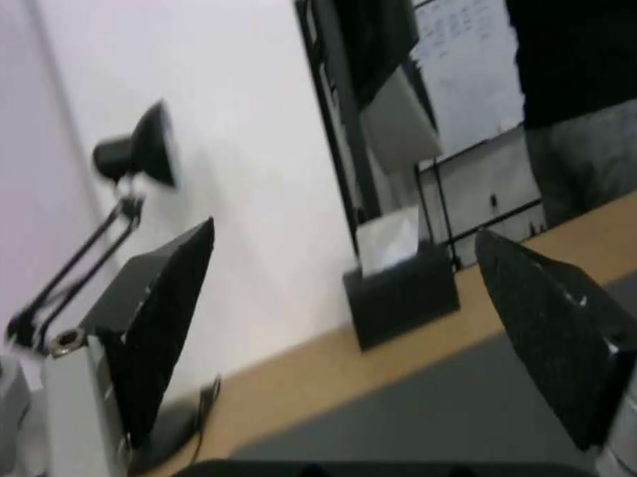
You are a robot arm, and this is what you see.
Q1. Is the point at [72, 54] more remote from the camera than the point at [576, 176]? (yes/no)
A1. no

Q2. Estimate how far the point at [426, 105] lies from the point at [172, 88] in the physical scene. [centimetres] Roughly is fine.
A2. approximately 152 centimetres

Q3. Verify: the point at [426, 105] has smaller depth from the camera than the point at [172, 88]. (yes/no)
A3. no

